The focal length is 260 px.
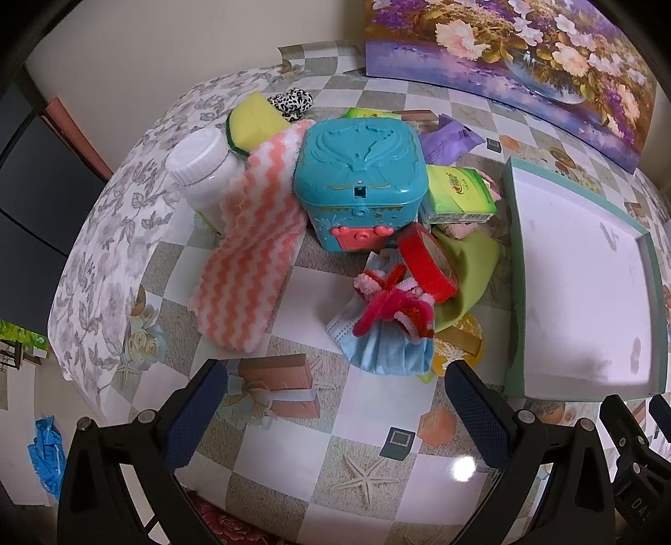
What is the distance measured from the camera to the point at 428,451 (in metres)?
0.154

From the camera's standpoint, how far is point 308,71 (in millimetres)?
360

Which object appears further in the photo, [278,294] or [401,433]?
[278,294]

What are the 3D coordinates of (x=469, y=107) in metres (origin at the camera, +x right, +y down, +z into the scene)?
(0.200, -0.267, 0.274)

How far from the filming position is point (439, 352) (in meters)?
0.162

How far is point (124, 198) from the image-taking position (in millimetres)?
313

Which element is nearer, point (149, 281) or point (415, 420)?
point (415, 420)

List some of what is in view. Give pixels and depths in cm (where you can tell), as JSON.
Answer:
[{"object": "hard teal box", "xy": [361, 185], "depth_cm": 13.5}, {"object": "fluffy pink-and-white striped cloth", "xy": [252, 247]}]

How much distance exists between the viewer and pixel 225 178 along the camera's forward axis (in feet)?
0.558

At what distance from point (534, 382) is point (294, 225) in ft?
0.774

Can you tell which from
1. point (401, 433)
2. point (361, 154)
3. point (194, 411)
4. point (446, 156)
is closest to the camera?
point (194, 411)

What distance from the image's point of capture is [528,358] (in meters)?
0.162

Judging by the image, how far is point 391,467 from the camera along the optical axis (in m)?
0.155

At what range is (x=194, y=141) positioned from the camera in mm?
153

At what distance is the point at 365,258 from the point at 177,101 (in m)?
0.652

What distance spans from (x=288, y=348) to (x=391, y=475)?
0.130 m

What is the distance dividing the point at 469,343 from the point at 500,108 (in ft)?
1.264

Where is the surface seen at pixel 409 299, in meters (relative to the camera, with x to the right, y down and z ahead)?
(0.043, 0.007, 0.143)
